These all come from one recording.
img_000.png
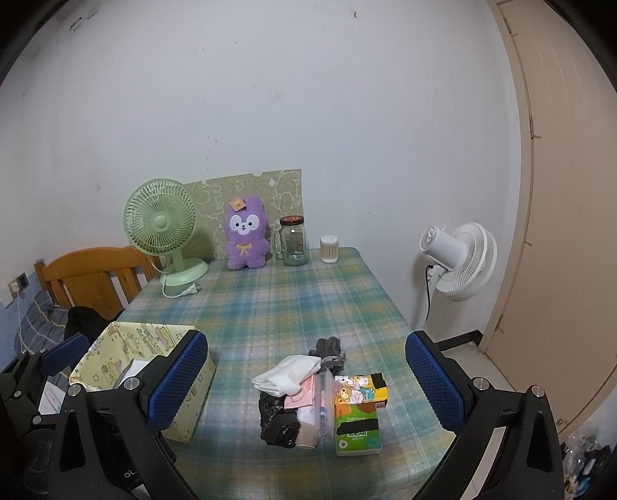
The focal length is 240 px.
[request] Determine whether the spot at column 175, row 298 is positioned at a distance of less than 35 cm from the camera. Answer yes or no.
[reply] no
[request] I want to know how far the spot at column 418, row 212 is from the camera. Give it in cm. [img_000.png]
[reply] 79.7 cm, roughly.
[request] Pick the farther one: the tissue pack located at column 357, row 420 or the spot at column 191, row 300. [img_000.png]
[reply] The spot at column 191, row 300 lies farther out.
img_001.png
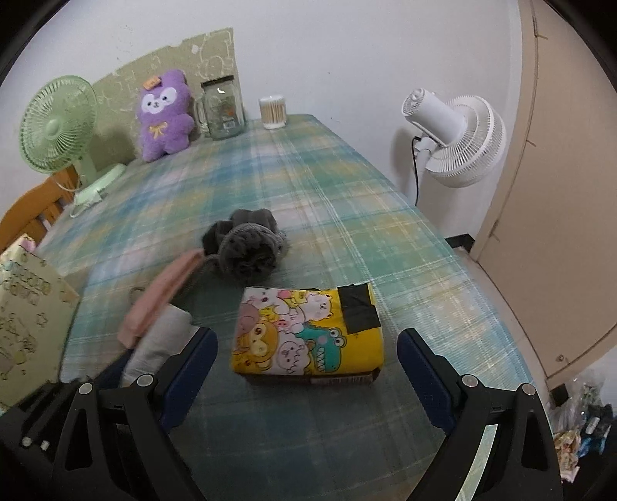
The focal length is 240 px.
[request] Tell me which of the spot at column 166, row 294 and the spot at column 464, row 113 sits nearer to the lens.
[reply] I'd say the spot at column 166, row 294.
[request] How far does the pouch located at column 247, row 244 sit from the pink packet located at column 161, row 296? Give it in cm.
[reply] That's roughly 6.8 cm.
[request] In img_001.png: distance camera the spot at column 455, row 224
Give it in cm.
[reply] Estimated at 97.6 cm.
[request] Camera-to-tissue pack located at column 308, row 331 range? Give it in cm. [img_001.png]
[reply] About 11.0 cm from the camera.
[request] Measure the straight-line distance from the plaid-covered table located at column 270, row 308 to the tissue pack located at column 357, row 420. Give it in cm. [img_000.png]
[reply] My estimate is 32.5 cm.
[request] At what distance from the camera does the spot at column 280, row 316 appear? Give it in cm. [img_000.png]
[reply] Approximately 48.9 cm.
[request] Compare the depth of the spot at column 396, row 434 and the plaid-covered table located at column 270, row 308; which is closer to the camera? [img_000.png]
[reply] The spot at column 396, row 434, I think.
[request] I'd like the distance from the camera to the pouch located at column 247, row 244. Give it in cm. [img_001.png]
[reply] 13.9 cm.
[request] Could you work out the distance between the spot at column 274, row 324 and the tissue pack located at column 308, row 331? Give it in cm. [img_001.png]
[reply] 1.8 cm or so.
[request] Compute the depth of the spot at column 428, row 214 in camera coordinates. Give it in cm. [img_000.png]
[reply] 80.1 cm.
